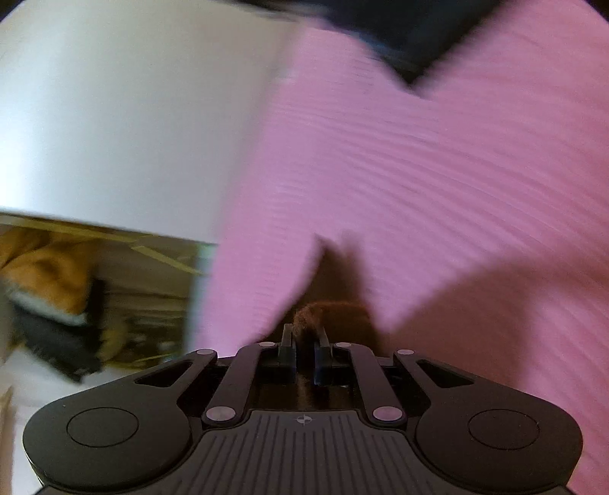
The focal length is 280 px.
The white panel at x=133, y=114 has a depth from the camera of 86 centimeters.
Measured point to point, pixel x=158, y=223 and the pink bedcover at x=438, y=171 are 119 centimeters apart.
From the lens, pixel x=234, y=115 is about 102 centimeters away.
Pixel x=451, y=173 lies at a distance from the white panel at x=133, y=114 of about 114 centimeters.
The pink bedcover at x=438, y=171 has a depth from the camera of 31 centimeters.
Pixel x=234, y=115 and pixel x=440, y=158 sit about 97 centimeters from each other.
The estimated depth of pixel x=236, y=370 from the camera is 8 centimeters.
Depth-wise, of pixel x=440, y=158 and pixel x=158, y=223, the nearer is pixel x=440, y=158.
